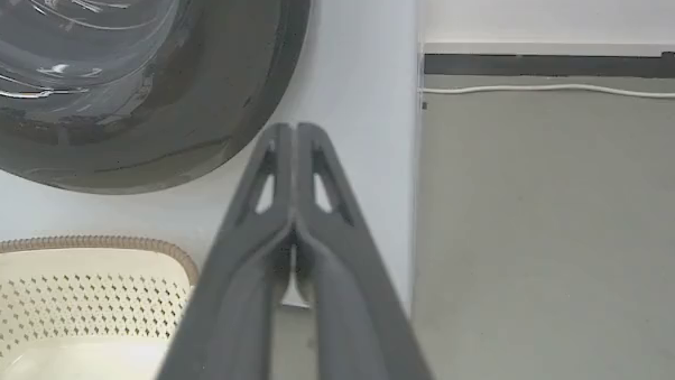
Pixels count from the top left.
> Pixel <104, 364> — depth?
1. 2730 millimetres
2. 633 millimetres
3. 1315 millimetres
2
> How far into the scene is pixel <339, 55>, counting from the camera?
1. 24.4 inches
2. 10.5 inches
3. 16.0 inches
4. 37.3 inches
3
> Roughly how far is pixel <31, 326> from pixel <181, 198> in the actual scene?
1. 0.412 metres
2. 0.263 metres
2
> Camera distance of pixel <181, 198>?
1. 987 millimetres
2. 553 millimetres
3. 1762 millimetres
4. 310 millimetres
2
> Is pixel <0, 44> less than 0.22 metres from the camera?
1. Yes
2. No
2
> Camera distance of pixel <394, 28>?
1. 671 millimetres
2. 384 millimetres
2
